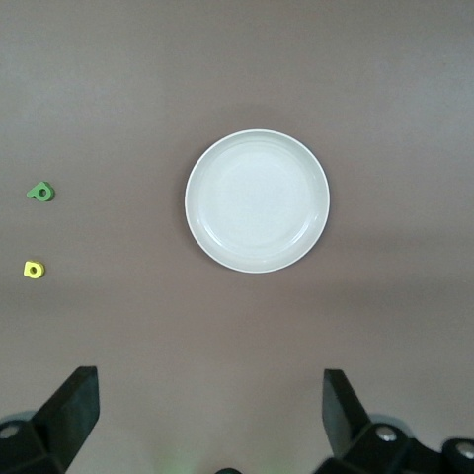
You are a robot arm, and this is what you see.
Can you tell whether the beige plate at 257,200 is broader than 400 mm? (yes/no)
no

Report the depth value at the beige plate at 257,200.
21.4 in

